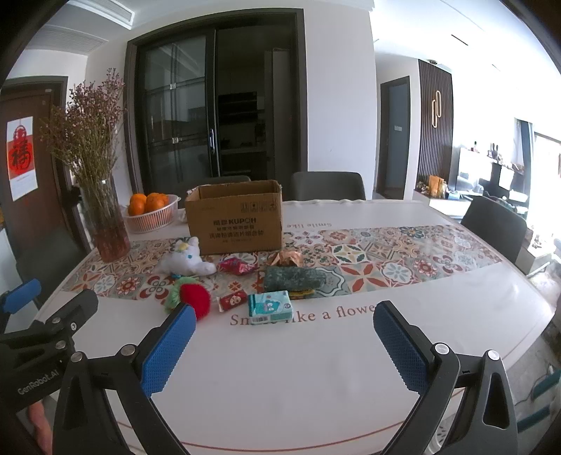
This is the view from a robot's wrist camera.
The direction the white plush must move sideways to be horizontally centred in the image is right.
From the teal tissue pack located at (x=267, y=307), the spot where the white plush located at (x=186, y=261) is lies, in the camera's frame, 185 mm left, 65 mm up and 87 mm forward.
